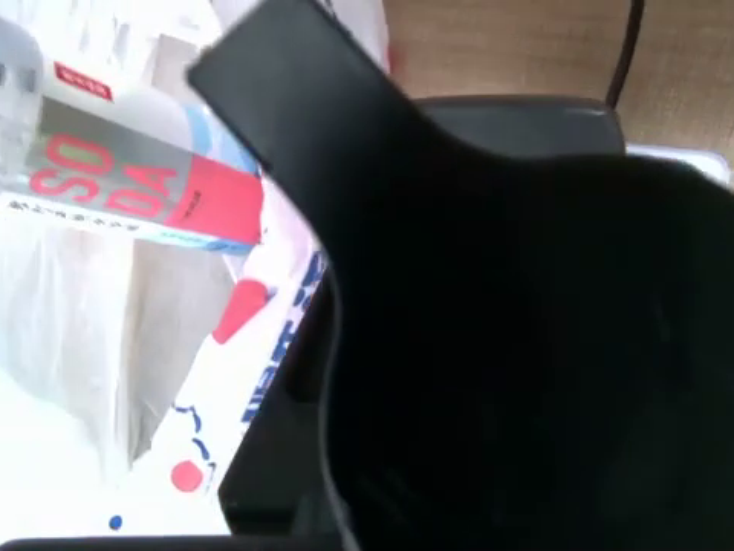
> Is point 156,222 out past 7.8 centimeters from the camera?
Yes
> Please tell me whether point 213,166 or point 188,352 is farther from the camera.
Point 188,352
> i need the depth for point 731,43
17.8 centimeters
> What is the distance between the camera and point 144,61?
28.8 centimeters
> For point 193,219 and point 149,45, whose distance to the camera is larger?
Point 149,45
